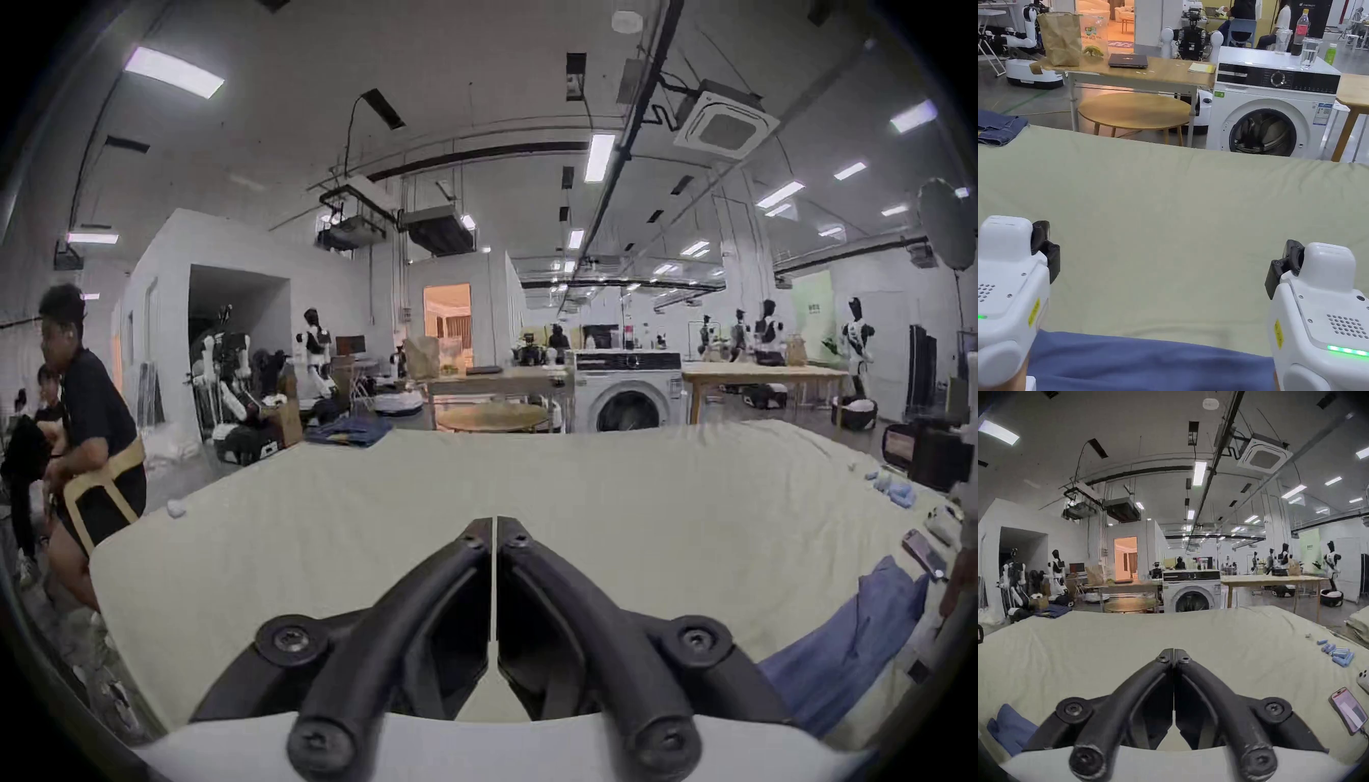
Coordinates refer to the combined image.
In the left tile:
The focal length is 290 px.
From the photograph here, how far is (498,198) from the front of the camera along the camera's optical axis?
6.84 m

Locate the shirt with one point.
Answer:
(845, 640)

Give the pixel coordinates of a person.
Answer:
(90, 423)

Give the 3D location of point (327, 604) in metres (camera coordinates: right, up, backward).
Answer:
(-0.208, -0.274, -0.267)

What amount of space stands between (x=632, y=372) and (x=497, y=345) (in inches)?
203.03

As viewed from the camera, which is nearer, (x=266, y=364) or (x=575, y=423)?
(x=575, y=423)

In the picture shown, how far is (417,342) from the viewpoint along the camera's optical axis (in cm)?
158.2

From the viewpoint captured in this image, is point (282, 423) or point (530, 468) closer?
point (530, 468)

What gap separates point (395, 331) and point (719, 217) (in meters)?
7.97

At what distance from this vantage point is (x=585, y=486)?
1.977 ft

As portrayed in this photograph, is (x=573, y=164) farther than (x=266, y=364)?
Yes

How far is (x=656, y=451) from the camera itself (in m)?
0.74

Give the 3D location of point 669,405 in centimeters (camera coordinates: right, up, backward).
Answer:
(94.0, -7.2, -132.9)

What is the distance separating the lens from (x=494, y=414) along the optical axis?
1944 millimetres

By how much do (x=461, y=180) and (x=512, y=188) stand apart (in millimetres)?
1427

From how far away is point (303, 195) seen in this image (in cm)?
429.2

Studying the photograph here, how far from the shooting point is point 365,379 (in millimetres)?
4068

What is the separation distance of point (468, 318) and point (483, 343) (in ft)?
3.07

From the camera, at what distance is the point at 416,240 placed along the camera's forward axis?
16.958ft
